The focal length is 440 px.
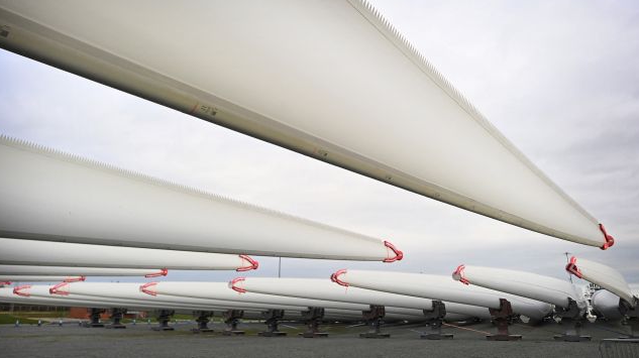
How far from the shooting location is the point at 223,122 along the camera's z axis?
3.65 m

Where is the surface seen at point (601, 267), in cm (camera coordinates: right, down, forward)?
(940, 296, 1475)

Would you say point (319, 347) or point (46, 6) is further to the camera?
point (319, 347)

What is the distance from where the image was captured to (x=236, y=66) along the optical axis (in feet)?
10.6

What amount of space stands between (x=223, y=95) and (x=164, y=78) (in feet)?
1.45

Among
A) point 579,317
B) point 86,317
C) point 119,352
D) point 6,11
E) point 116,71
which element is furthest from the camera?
point 86,317

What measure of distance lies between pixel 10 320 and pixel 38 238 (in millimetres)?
49670

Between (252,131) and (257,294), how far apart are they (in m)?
21.1

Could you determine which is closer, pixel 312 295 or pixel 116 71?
pixel 116 71

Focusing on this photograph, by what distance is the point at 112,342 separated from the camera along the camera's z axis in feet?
62.0

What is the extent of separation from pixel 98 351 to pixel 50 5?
590 inches

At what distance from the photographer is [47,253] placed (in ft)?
33.8

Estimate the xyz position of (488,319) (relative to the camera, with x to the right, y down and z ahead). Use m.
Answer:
(10.91, 9.08, 28.62)

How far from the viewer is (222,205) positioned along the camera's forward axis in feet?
26.3

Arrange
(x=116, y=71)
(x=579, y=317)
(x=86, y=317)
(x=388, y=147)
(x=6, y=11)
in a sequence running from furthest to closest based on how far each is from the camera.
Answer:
(x=86, y=317)
(x=579, y=317)
(x=388, y=147)
(x=116, y=71)
(x=6, y=11)

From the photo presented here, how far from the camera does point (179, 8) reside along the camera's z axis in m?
2.91

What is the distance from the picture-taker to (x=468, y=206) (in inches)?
230

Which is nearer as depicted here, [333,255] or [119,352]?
[333,255]

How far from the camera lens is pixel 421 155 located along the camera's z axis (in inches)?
184

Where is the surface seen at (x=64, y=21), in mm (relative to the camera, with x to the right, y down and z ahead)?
(-1542, -951, 2658)

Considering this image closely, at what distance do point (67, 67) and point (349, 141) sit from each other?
2.35 metres

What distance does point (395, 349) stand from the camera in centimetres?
1553

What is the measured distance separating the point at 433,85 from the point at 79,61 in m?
3.04
